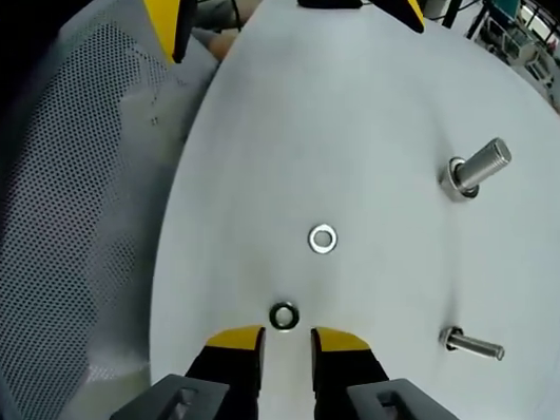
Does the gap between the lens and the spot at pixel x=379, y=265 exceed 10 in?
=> no
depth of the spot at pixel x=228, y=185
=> 156 mm
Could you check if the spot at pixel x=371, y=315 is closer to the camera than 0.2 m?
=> yes
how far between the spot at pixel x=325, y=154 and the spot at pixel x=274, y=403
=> 179 mm
